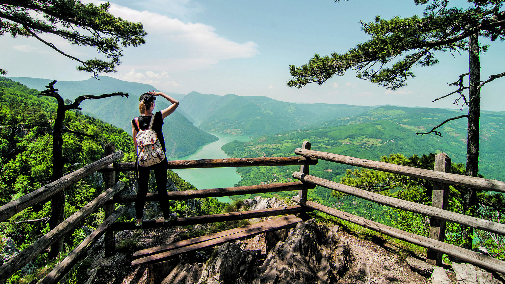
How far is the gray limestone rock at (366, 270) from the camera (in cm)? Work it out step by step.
Edge pixels: (359, 261), (370, 279)
True span: about 26.6 cm
Span in the image = sqrt((370 - 359)^2 + (279 - 261)^2) = 21 px
Focal length: about 210 px
Distance from the camera = focal length * true span / span in the image = 210 * 26.6 / 21 = 266.0 cm
